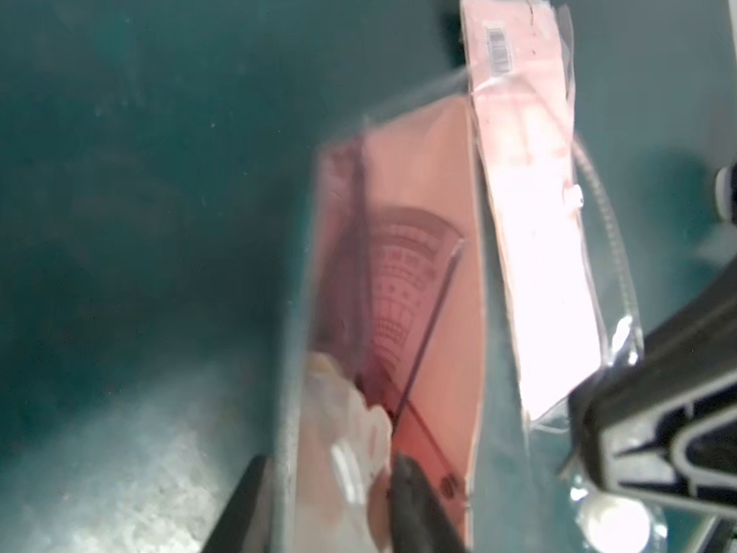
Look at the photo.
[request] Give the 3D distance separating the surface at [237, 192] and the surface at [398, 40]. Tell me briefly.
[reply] About 105 millimeters apart.
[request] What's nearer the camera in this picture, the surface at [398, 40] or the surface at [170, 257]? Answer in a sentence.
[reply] It looks like the surface at [170, 257] is nearer.
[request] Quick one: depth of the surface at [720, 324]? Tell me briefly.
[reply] 89 millimeters from the camera.
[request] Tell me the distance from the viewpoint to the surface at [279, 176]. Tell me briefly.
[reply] Estimated at 157 millimeters.
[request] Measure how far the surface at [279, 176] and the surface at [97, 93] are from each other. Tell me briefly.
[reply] Roughly 63 millimeters in a straight line.
